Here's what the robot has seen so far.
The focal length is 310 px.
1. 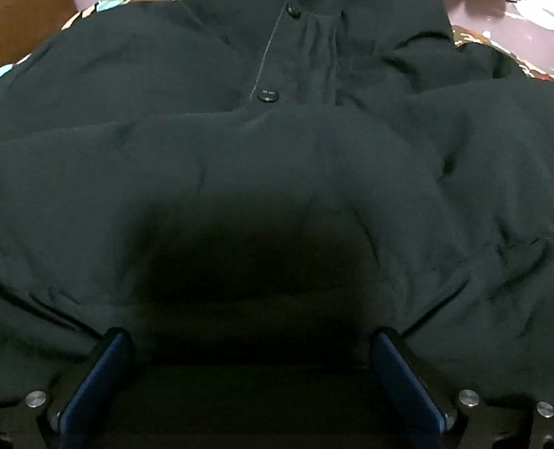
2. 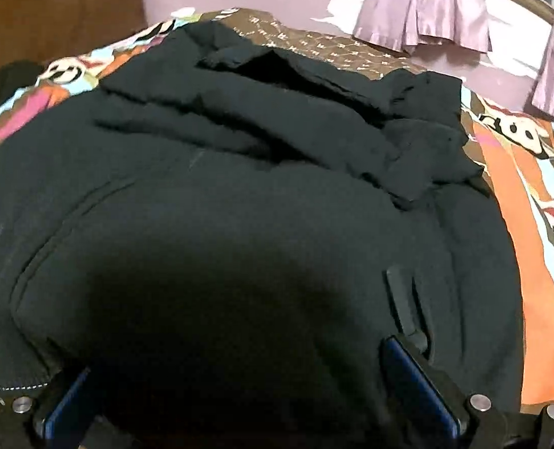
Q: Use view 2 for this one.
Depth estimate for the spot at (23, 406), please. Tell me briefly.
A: 0.054 m, roughly.
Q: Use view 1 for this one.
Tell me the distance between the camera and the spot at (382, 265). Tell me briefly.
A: About 0.109 m from the camera.
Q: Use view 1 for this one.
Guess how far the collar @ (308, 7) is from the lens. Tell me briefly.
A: 0.227 m, roughly.
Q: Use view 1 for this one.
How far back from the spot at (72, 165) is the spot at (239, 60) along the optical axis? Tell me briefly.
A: The gap is 0.099 m.
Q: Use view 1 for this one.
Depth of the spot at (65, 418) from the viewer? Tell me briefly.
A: Roughly 0.053 m from the viewpoint.
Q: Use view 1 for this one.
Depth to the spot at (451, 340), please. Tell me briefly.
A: Around 0.109 m.
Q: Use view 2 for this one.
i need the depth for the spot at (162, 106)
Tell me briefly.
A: The spot at (162, 106) sits about 0.310 m away.
